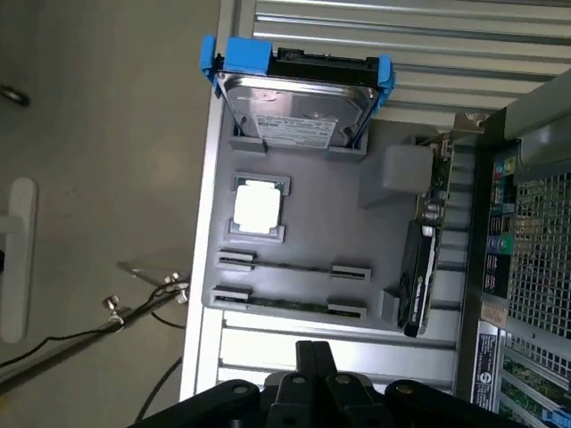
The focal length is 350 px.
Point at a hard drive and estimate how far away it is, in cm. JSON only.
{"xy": [290, 98], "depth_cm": 22.1}
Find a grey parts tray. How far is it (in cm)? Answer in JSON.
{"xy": [330, 254], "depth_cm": 34.6}
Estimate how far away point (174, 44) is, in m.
1.264
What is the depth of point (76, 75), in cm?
128.4
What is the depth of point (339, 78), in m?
0.204
